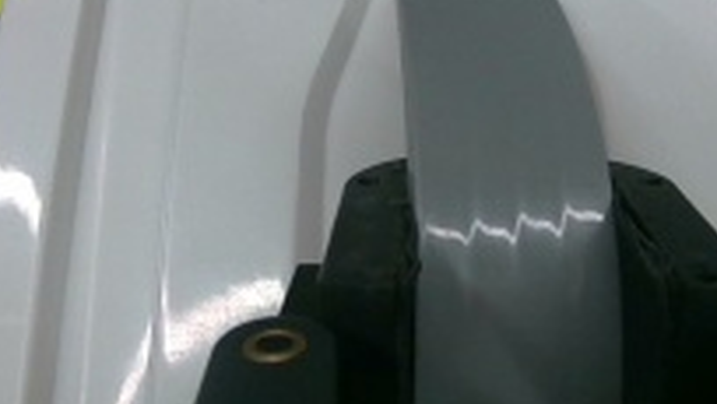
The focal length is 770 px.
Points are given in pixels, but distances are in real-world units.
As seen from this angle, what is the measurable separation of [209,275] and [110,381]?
0.021 m

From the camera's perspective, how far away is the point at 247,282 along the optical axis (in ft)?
0.409

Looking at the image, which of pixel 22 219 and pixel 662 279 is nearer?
pixel 662 279

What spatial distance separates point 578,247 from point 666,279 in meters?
0.011

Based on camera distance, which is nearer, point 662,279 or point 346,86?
point 662,279

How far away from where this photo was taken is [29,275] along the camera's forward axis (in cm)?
12.0

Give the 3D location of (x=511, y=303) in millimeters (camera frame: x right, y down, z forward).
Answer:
(16, 11, 80)

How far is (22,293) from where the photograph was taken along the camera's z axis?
0.119 meters

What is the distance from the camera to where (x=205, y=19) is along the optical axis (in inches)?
5.67

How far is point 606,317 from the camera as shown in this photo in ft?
0.264

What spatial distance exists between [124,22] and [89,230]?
41mm

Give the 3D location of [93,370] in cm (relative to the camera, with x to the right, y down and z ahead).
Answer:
(-4.0, 2.6, 12.3)

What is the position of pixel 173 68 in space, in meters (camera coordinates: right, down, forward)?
(-0.033, -0.024, 0.142)

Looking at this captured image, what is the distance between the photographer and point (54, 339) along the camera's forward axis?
122mm

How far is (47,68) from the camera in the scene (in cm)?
13.5

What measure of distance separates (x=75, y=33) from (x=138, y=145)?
0.023m

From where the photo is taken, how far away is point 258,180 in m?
0.131

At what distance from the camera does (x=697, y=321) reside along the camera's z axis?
0.069m

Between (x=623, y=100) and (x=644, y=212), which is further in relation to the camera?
(x=623, y=100)

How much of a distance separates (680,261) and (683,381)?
0.011m

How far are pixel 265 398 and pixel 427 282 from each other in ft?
0.078
